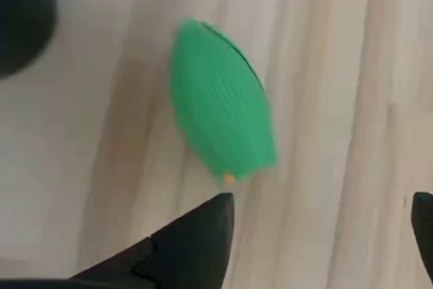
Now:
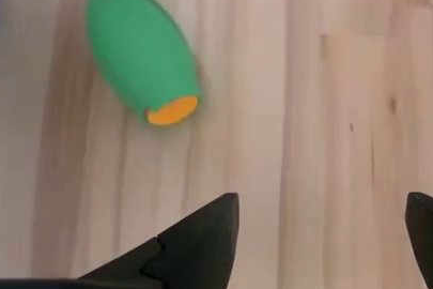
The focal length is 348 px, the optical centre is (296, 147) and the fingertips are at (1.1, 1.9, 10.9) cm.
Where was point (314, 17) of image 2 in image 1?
[384, 85]
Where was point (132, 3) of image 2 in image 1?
[220, 53]
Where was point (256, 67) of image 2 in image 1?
[323, 127]
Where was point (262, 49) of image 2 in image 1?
[331, 109]
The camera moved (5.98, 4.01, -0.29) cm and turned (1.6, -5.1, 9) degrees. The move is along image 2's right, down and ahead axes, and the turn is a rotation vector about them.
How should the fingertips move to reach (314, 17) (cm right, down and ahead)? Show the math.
Same point in image 1: (384, 85)
Lens distortion: small
Corrected for the turn = (384, 85) rotated by (-1.6, 5.1, -9) degrees = (407, 78)
Parallax in x = 407 - 314 = 93 px
Pixels from centre = 407 - 296 = 111 px
Depth = (focal length × move right - pixels from centre × move ahead) / parallax = (348 × 5.98 - 111 × (-0.29)) / 93 = (2081.04 - (-32.19)) / 93 = 2113.23 / 93 = 22.7 cm
Right of the camera = (x - centre x) × depth / focal length = (314 - 296) × 22.7 / 348 = 1.2 cm
Down from the camera = (y - centre y) × depth / focal length = (17 - 147) × 22.7 / 348 = -8.5 cm
Offset = (right, down, depth) - fingertips = (1.2, -8.5, 22.7) - (1.1, 1.9, 10.9) = (0.1, -10.4, 11.8) cm
Is that point where the fingertips would close? no
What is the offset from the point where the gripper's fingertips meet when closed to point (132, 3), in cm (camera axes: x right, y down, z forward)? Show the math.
Same point in image 1: (220, 53)
Lens distortion: small
Corrected for the turn = (220, 53) rotated by (-1.6, 5.1, -9) degrees = (240, 75)
Parallax in x = 240 - 132 = 108 px
Pixels from centre = 240 - 296 = -56 px
Depth = (focal length × move right - pixels from centre × move ahead) / parallax = (348 × 5.98 - (-56) × (-0.29)) / 108 = (2081.04 - 16.24) / 108 = 2064.8 / 108 = 19.1 cm
Right of the camera = (x - centre x) × depth / focal length = (132 - 296) × 19.1 / 348 = -9.0 cm
Down from the camera = (y - centre y) × depth / focal length = (3 - 147) × 19.1 / 348 = -7.9 cm
Offset = (right, down, depth) - fingertips = (-9.0, -7.9, 19.1) - (1.1, 1.9, 10.9) = (-10.1, -9.8, 8.2) cm
Is that point where the fingertips would close? no
